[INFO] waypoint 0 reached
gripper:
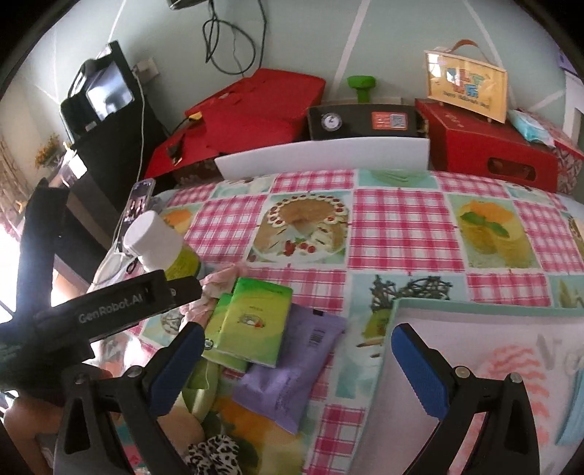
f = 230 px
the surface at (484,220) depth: 19.7 centimetres
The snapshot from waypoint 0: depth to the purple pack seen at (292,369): 15.3 centimetres
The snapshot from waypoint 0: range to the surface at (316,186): 30.1 centimetres
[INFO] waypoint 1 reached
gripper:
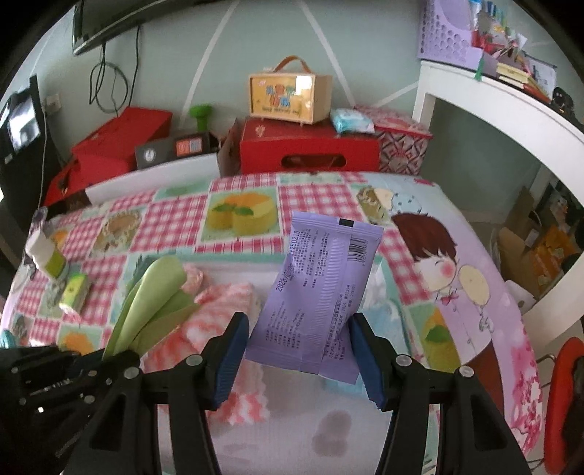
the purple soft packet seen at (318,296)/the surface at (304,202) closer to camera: the purple soft packet seen at (318,296)
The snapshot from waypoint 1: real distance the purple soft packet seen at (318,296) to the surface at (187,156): 44.3 centimetres
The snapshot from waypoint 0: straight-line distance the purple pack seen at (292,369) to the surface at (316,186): 23.6 centimetres
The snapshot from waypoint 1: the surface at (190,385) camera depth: 5.9 centimetres
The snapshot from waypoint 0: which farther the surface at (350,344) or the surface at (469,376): the surface at (350,344)
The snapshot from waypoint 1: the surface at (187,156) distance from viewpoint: 40.2 centimetres
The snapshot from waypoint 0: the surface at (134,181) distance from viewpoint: 51.7 centimetres
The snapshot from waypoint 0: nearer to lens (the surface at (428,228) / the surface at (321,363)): the surface at (321,363)
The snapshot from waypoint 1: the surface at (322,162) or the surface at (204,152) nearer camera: the surface at (204,152)
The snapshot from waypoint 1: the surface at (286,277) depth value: 12.3 centimetres
